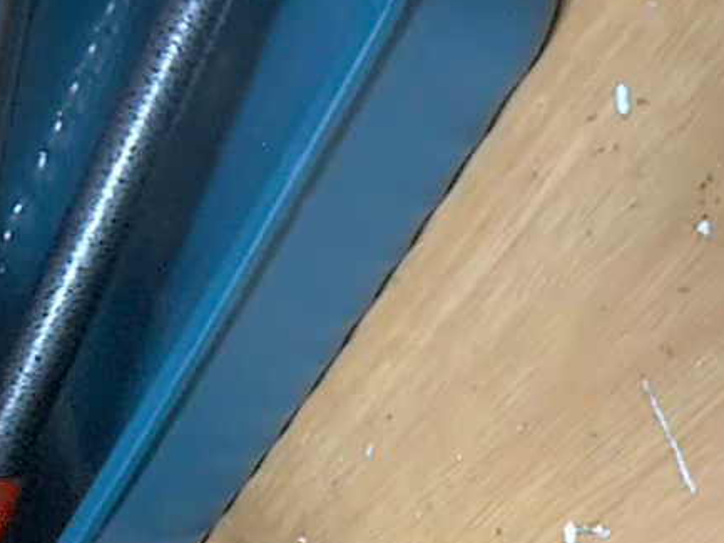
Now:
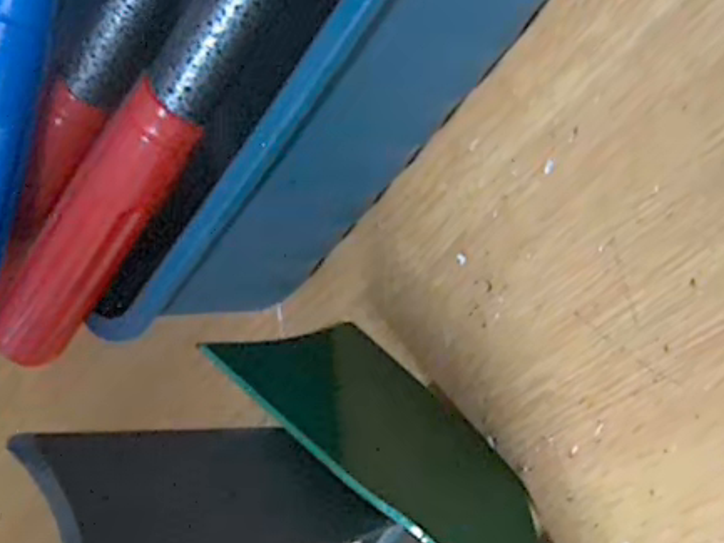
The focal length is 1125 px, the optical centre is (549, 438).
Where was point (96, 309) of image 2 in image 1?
out of view
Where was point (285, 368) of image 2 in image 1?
out of view
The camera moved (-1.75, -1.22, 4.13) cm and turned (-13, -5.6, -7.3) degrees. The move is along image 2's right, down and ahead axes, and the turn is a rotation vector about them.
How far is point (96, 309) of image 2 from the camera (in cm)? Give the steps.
Match in image 1: out of view, so can't triangulate
Estimated depth: about 39.0 cm
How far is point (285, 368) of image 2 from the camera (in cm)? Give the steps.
Match in image 1: out of view, so can't triangulate
Estimated depth: about 34.1 cm
